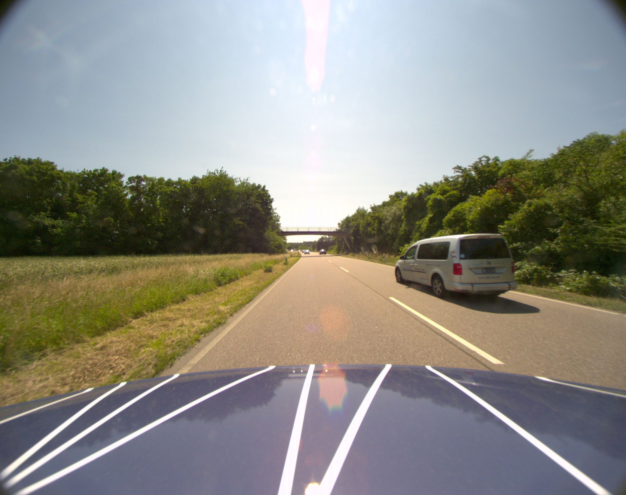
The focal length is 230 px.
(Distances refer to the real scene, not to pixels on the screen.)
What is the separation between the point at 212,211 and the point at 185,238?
8518 mm

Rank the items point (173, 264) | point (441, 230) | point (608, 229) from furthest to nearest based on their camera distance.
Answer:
point (441, 230)
point (173, 264)
point (608, 229)

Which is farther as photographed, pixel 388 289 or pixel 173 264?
pixel 173 264

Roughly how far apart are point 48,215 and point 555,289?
54561mm

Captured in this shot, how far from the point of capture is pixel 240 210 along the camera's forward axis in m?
42.0

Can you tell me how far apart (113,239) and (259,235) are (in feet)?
79.6

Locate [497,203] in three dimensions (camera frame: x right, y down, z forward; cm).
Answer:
(1019, -240, 1254)

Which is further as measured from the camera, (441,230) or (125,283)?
(441,230)

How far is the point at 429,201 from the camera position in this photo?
939 inches

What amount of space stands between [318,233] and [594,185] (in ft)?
151

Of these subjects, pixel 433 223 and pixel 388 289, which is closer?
pixel 388 289

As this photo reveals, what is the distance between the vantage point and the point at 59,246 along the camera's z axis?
124ft

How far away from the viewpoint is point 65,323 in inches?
150

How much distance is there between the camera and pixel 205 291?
848 cm

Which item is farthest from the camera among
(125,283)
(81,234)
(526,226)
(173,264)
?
(81,234)

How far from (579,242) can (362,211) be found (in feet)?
199

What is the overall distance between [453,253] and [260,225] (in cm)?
3984

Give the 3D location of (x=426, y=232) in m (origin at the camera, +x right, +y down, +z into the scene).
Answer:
(10.96, -1.45, 21.90)

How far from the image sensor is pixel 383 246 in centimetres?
3415

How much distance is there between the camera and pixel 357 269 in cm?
1683

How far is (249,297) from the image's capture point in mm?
7753

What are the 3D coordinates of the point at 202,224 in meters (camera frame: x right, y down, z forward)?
(-19.79, -4.06, 40.32)

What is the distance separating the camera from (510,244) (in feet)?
14.2
